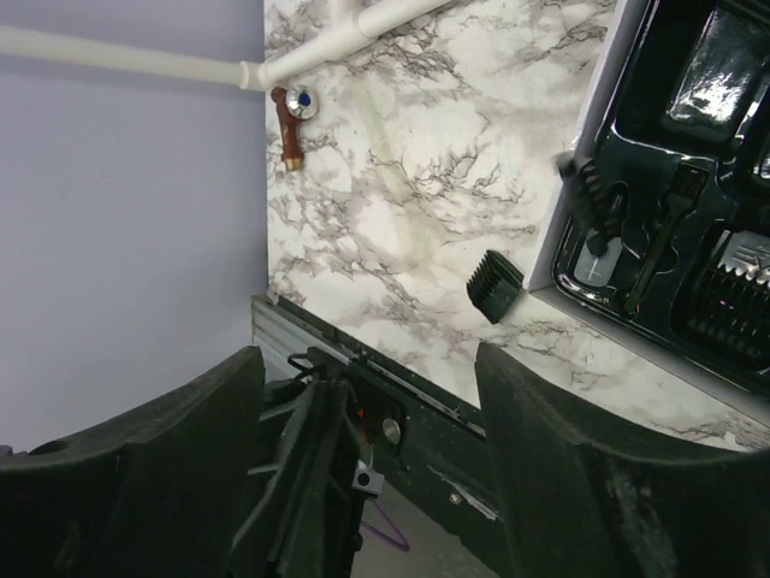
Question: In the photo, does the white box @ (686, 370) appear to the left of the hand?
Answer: Nope.

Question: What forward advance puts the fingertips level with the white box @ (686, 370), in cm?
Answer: 4 cm.

